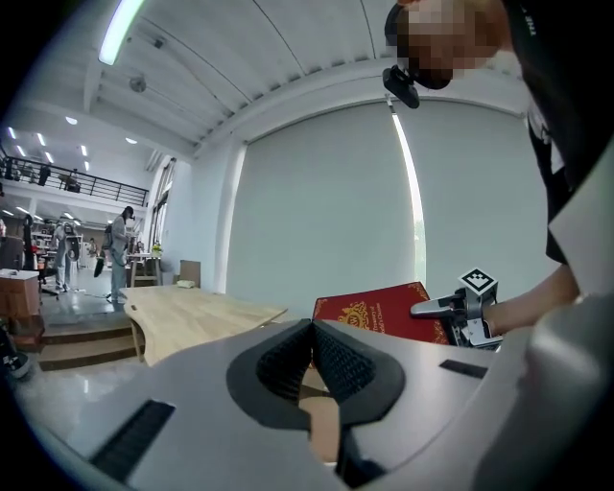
Q: I wonder if the surface at [430, 289] is further away from the camera than the book at [380, 312]. True or false?
A: True.
Q: distance camera the surface at [308, 268]
No need to be exact. Say it as you would aloud.
A: One thousand one hundred twenty millimetres.
Q: Work out how far the book at [380, 312] is from the surface at [306, 183]. No need to be exact. Say it as you would aloud.
A: One thousand one hundred eighty-three millimetres.
